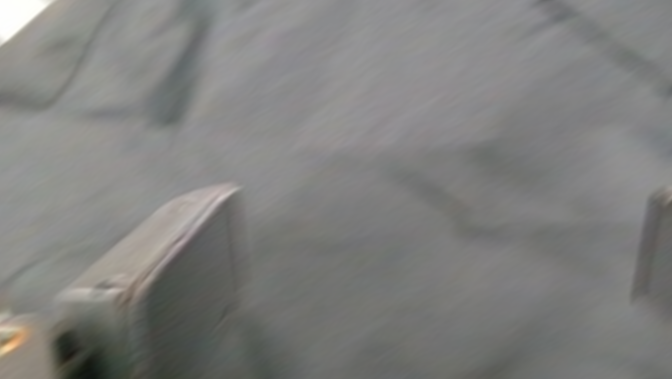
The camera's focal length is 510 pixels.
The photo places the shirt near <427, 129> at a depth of 17 centimetres.
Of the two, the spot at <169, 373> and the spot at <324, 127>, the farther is the spot at <324, 127>.
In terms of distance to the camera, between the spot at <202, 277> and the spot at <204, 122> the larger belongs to the spot at <204, 122>.
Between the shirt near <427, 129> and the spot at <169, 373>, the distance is 12 centimetres.
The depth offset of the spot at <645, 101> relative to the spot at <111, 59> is -5 centimetres.
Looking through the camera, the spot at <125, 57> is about 20 centimetres away.
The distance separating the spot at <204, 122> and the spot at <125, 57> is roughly 5 centimetres.
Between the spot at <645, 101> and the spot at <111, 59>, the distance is 19 centimetres.
